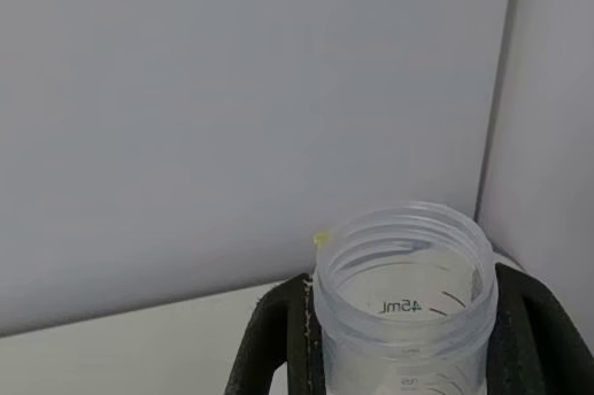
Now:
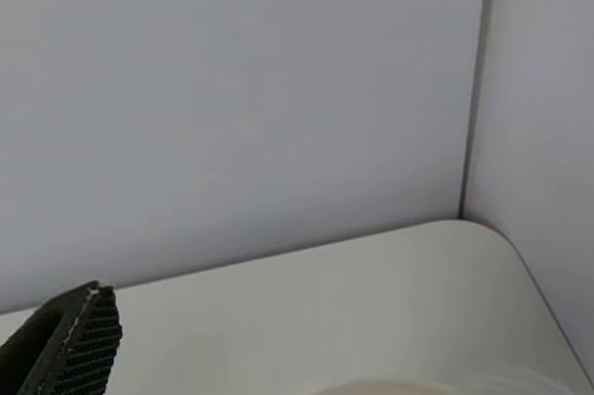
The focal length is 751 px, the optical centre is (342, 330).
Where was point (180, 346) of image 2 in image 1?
[186, 378]
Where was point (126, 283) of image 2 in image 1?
[130, 309]
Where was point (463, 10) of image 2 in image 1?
[481, 36]
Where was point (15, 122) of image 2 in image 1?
[17, 149]
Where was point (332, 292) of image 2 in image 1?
hidden
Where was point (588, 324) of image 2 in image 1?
out of view
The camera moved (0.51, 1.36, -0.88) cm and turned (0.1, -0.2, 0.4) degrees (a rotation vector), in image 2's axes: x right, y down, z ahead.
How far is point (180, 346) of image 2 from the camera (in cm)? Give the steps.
Same point in image 1: (186, 378)
Lens distortion: small
Corrected for the turn = (186, 378) rotated by (-0.1, 0.2, -0.4) degrees = (189, 380)
Disparity in y = 380 - 346 = 34 px
Pixels from centre = 380 - 330 = 50 px
Depth = (focal length × move down - pixels from centre × move ahead) / disparity = (751 × 1.36 - 50 × (-0.88)) / 34 = (1021.36 - (-44)) / 34 = 1065.36 / 34 = 31.3 cm
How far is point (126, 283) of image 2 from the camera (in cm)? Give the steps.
Same point in image 1: (130, 309)
Lens distortion: small
Corrected for the turn = (130, 309) rotated by (-0.1, 0.2, -0.4) degrees = (133, 312)
Disparity in y = 312 - 283 = 29 px
Pixels from centre = 312 - 330 = -18 px
Depth = (focal length × move down - pixels from centre × move ahead) / disparity = (751 × 1.36 - (-18) × (-0.88)) / 29 = (1021.36 - 15.84) / 29 = 1005.52 / 29 = 34.7 cm
